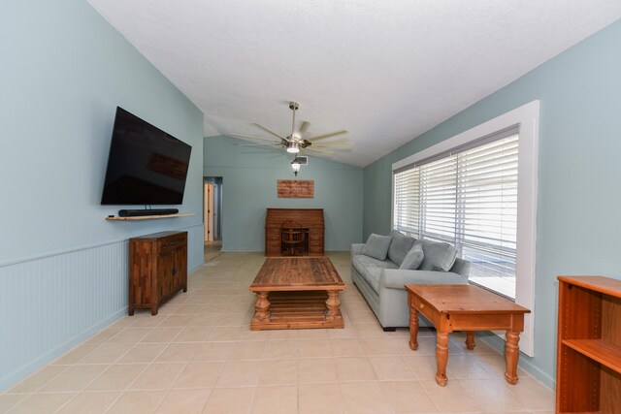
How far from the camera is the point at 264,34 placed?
7.50ft

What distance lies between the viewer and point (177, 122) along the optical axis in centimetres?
404

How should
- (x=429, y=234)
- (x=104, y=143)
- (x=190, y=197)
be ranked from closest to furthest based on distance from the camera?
(x=104, y=143) → (x=429, y=234) → (x=190, y=197)

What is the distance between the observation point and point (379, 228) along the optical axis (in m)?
5.78

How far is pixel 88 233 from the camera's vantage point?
2441 mm

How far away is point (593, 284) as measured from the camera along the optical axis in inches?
51.9

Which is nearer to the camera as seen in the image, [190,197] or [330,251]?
[190,197]

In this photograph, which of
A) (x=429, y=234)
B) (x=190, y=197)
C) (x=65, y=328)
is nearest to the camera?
(x=65, y=328)

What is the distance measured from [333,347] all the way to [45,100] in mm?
3109

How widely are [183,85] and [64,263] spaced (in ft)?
9.48

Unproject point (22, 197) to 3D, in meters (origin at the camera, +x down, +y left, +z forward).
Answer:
(-0.07, 2.07, 1.83)

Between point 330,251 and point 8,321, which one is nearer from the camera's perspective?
point 8,321

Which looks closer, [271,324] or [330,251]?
[271,324]

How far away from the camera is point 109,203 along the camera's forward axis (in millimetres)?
2594

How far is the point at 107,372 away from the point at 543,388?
3.21 meters

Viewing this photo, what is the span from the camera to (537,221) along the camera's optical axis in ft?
6.40

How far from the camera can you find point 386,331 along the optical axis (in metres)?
2.62

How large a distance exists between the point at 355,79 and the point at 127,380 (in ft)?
10.9

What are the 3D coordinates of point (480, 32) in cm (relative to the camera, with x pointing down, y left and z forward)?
(-118, -116, 172)

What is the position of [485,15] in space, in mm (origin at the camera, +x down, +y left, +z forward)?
(-1203, -1102, 1600)

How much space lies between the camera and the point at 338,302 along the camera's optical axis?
2762 mm

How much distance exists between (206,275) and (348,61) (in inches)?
162

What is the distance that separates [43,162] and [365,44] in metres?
2.73
